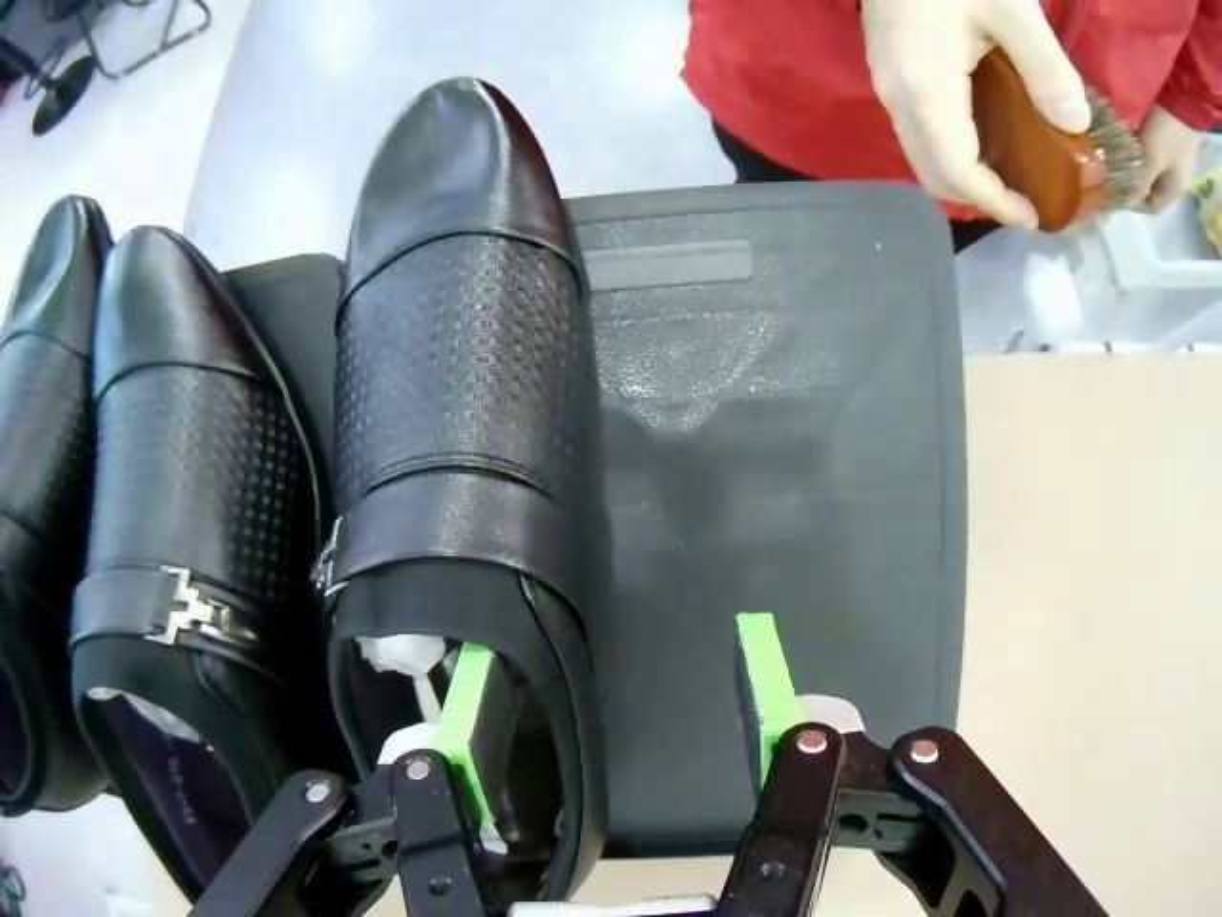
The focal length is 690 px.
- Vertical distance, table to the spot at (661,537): 9.1 cm.
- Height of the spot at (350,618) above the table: 18.6 cm.
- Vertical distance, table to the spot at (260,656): 15.1 cm.
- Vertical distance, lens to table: 33.6 cm.
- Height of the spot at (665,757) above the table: 6.9 cm.
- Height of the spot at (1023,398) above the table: 0.0 cm.
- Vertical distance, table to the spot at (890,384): 10.4 cm.
